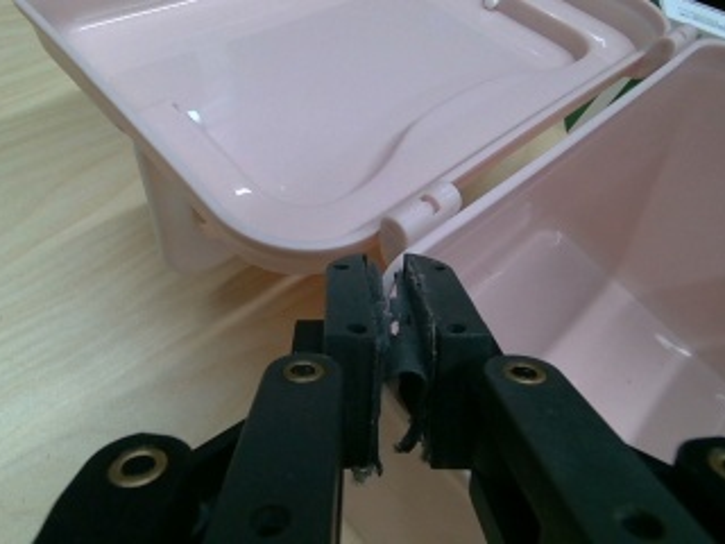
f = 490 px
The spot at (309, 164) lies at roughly 15.4 cm from the camera.
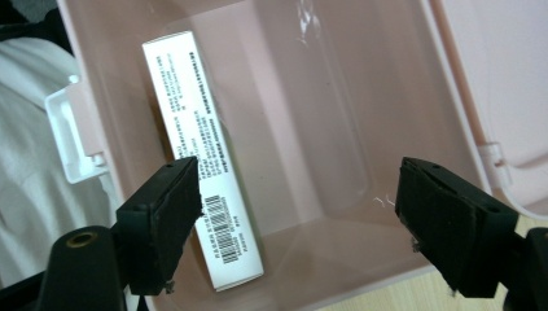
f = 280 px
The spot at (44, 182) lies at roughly 22.7 cm from the camera.
